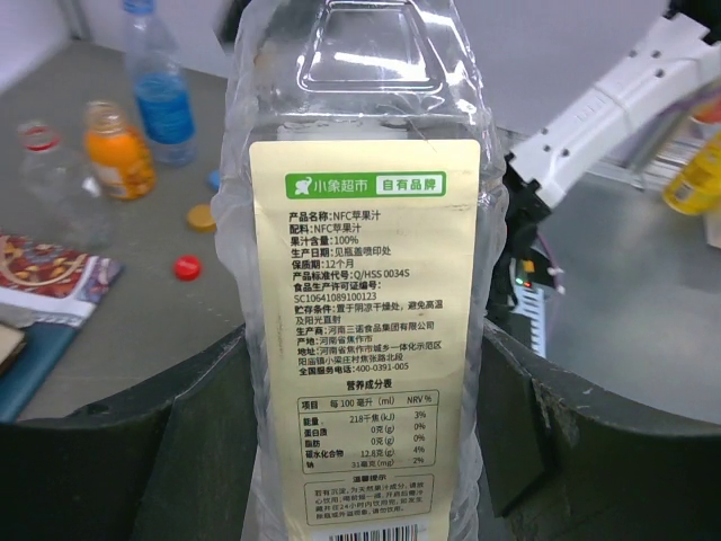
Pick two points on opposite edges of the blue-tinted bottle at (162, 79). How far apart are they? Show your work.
Physical size ≈ 5.9 cm
Opposite edges: (133, 87), (182, 75)
Size in pixels = √((182 - 133)² + (87 - 75)²) = 50 px
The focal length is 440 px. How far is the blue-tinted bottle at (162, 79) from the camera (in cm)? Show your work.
Depth = focal length · physical size / size in pixels = 440 · 5.9 / 50 = 51.9 cm
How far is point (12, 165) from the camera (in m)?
0.574
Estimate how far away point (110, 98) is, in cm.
68.1
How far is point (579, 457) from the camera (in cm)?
6.5
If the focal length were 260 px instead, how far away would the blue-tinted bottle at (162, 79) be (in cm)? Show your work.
Depth = focal length · physical size / size in pixels = 260 · 5.9 / 50 = 30.7 cm
